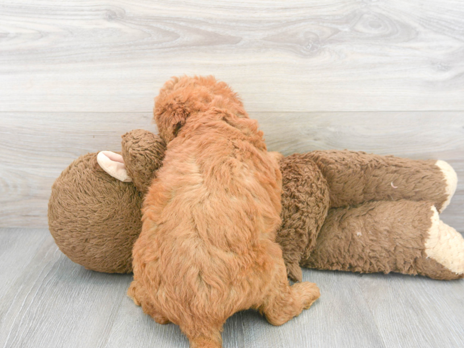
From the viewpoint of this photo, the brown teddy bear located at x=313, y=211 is 718 mm away.
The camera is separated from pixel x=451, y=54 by 765 mm.
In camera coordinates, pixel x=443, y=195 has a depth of 752 mm.
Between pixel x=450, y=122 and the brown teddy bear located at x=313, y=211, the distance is 281 mm.
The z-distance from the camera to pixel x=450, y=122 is 796 mm.
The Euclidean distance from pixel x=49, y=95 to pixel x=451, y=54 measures 628 mm.
